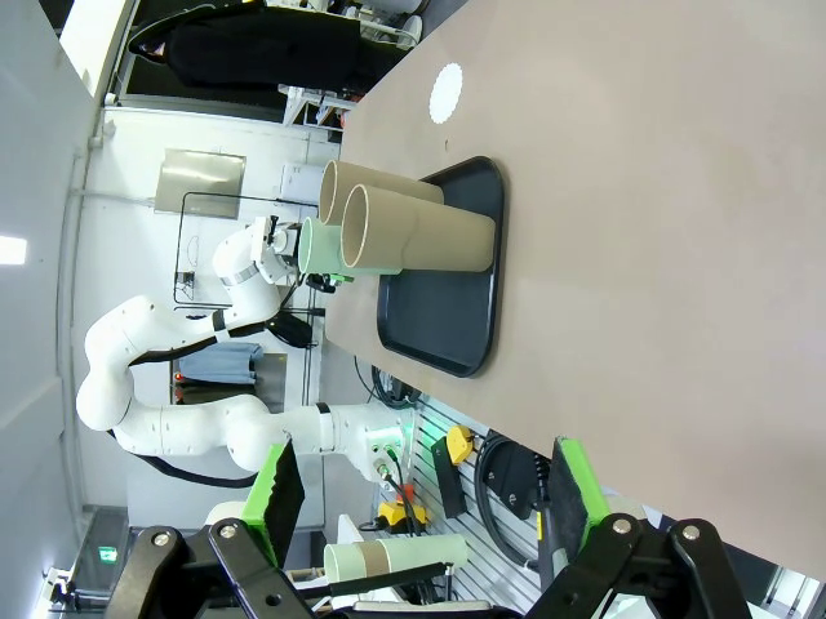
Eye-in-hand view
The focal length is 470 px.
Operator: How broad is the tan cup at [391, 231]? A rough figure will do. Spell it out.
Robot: Seventy-two millimetres
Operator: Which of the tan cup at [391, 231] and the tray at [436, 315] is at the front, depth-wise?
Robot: The tan cup
